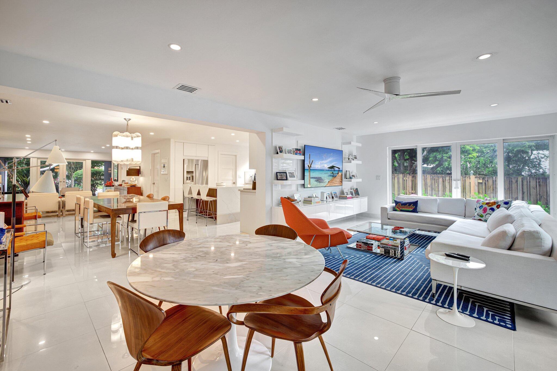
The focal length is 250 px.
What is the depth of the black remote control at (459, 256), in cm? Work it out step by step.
Edge pixels: (444, 253), (469, 259)
Actual size across the line of sight ≈ 23.9 cm
Size in the image = √((469 - 444)² + (259 - 253)²) = 26 px
Depth = focal length · actual size / size in the image = 250 · 23.9 / 26 = 229.8 cm
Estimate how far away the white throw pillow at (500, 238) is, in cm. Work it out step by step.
Edge pixels: (483, 239), (514, 239)
Actual size across the line of sight ≈ 30.2 cm
Size in the image = 514 - 483 = 31 px
Depth = focal length · actual size / size in the image = 250 · 30.2 / 31 = 243.5 cm
